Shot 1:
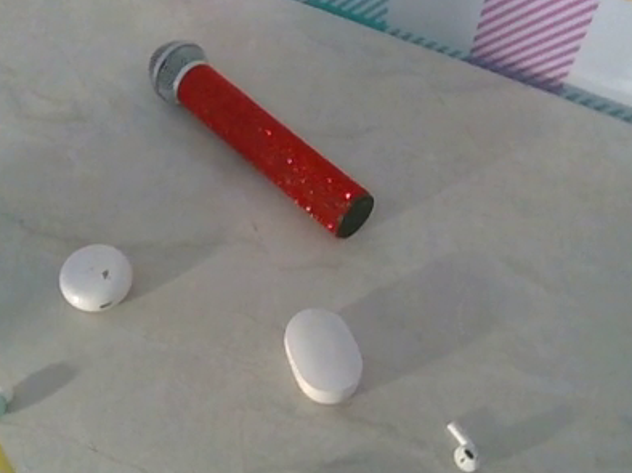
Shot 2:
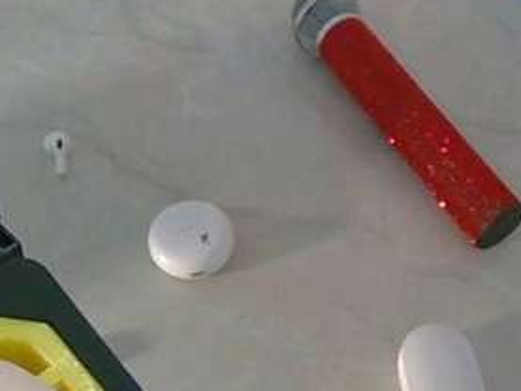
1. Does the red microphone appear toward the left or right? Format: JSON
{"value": "right"}
